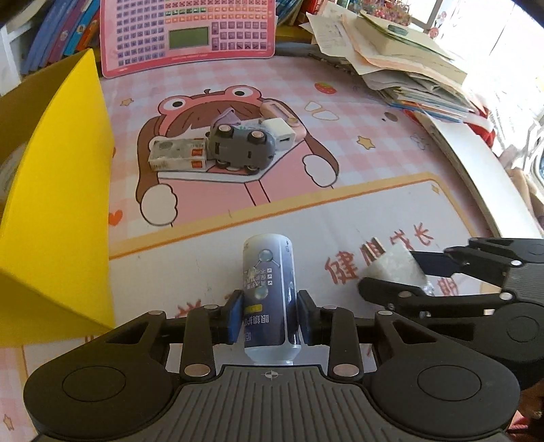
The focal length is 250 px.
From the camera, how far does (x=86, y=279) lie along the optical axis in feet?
0.395

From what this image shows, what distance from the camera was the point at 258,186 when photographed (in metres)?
0.230

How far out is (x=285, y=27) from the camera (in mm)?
414

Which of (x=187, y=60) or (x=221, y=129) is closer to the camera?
(x=221, y=129)

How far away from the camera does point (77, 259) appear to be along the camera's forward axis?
0.374 ft

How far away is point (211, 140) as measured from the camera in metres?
0.212

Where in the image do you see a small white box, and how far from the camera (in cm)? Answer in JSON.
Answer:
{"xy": [176, 154], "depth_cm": 21.6}

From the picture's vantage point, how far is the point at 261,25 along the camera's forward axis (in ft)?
1.119

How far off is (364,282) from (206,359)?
0.134 m

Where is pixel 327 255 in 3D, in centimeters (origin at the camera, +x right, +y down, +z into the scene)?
(4.5, 1.5, 20.6)

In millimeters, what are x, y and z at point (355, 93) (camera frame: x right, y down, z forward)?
(141, -244, 369)

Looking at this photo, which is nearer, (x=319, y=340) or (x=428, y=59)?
(x=319, y=340)

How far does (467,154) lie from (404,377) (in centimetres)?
44.3

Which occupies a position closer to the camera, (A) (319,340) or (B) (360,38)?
(A) (319,340)

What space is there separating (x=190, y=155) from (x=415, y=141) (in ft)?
1.063

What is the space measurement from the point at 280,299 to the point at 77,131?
179mm

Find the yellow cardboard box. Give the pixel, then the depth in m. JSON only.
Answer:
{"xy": [61, 203], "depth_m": 0.104}

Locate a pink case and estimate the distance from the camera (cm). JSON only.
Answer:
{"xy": [282, 113], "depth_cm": 27.2}

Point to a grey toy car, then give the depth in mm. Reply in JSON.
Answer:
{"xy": [241, 148], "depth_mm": 213}

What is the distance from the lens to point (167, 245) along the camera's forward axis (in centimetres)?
18.7

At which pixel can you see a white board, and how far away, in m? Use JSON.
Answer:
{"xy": [483, 177], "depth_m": 0.301}

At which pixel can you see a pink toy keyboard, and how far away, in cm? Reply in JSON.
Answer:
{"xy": [186, 30], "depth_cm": 30.5}

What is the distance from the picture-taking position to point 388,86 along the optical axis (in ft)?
1.087
